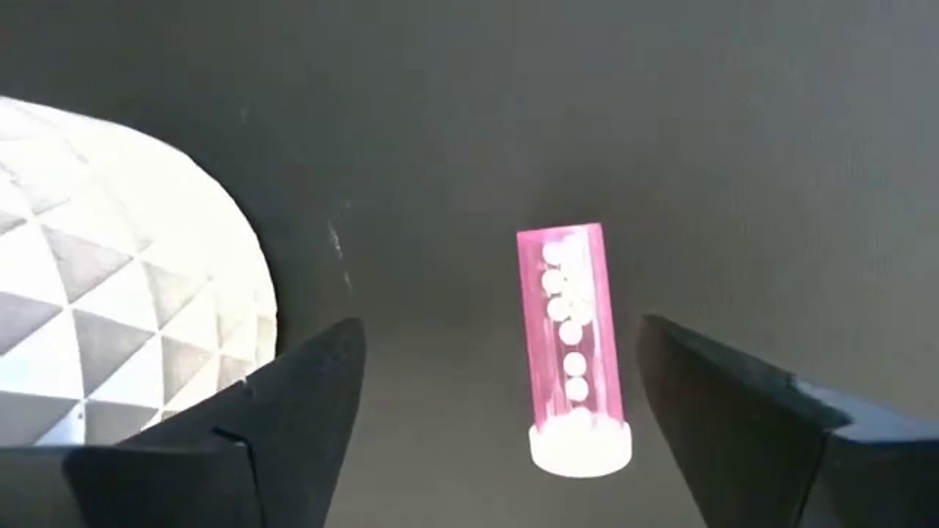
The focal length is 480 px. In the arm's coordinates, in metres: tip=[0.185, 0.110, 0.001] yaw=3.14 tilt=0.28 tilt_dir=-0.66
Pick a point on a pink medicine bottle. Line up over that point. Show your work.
Pink medicine bottle: pixel (577, 345)
Going straight down, the gripper lands at: (519, 328)
Gap right in the picture ≈ 0.014 m
Gap up in the picture ≈ 0.004 m
Picture right, in the arm's axes = (cos(yaw), sin(yaw)) = (cos(3.14), sin(3.14)) = (-1.000, 0.002)
Picture up, in the arm's axes = (-sin(yaw), cos(yaw)) = (-0.002, -1.000)
Move = gap right * picture right + gap up * picture up = 0.014 * (-1.000, 0.002) + 0.004 * (-0.002, -1.000) = (-0.014, -0.004) m
New position = tip + move = (0.185, 0.110) + (-0.014, -0.004) = (0.171, 0.106) m
Length of the move = sqrt((-0.014)^2 + (-0.004)^2) = 0.015 m
Lined up already (within 0.02 m)? 0.015 < 0.02, so yes
